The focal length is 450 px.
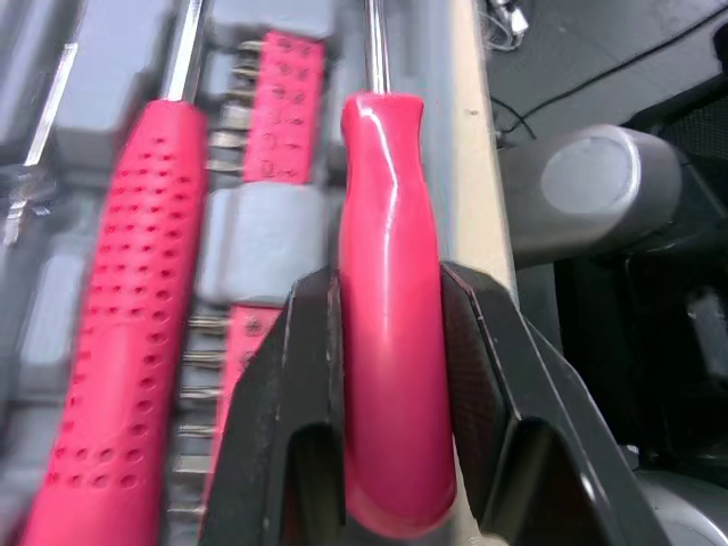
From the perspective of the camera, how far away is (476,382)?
0.217 ft

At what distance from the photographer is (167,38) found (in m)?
0.126

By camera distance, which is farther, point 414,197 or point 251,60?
point 251,60

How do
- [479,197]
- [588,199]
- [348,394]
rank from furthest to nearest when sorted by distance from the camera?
[588,199], [479,197], [348,394]

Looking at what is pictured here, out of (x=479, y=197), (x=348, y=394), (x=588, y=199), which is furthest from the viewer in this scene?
(x=588, y=199)

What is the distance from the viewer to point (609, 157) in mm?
289

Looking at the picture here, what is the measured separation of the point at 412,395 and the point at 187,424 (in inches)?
2.07

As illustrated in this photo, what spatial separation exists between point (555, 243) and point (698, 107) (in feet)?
0.457

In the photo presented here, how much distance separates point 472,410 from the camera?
67 mm

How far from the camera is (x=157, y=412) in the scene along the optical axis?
0.292 feet

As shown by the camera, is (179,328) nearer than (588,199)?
Yes

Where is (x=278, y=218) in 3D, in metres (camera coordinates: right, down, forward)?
(-0.020, -0.013, 0.105)

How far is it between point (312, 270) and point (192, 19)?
0.084m

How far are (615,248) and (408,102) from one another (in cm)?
25.7

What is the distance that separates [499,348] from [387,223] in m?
0.036

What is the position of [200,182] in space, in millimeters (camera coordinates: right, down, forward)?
(-40, -22, 109)

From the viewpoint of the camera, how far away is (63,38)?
12.0 centimetres

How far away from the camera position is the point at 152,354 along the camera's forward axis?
0.091 meters

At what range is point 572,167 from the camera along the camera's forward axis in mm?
308

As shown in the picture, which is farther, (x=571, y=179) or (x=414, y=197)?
(x=571, y=179)

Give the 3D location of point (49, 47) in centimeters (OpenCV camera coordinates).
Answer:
(-8.4, -6.0, 11.7)

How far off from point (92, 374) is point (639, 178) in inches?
11.79

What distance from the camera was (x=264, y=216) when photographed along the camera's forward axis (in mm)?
104
